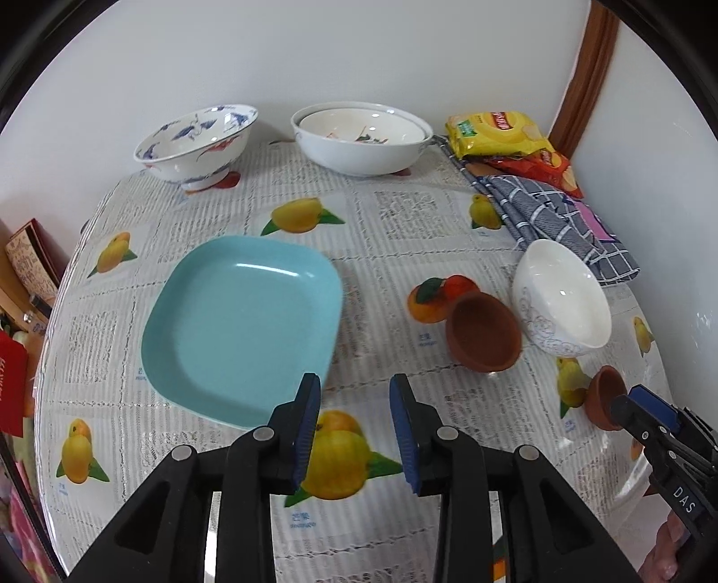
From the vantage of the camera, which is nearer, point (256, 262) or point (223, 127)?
point (256, 262)

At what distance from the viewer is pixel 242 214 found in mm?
283

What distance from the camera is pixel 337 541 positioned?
139 millimetres

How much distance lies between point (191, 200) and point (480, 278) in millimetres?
364

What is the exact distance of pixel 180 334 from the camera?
18.8 cm

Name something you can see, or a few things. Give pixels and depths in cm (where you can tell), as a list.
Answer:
- grey checked cloth (552, 215): 25.6 cm
- tablecloth (404, 233): 28.8 cm
- white bowl (561, 301): 23.6 cm
- small brown bowl (606, 395)
- blue-patterned bowl (198, 139): 32.3 cm

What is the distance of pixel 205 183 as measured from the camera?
0.305m

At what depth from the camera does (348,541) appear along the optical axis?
5.47 inches

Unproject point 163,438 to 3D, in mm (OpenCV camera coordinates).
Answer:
(-147, 97, 158)

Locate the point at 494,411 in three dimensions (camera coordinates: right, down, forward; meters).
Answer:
(0.115, 0.081, 0.196)

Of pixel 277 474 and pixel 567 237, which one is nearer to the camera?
pixel 277 474

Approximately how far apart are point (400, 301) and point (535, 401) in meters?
0.158

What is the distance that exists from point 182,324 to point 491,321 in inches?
10.15

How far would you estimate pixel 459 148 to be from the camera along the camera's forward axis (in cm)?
36.7

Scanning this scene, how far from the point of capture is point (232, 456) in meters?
0.065

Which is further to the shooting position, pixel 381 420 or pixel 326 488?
pixel 381 420

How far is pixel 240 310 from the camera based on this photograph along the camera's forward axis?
0.207 meters

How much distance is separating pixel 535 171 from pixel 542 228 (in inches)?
8.16
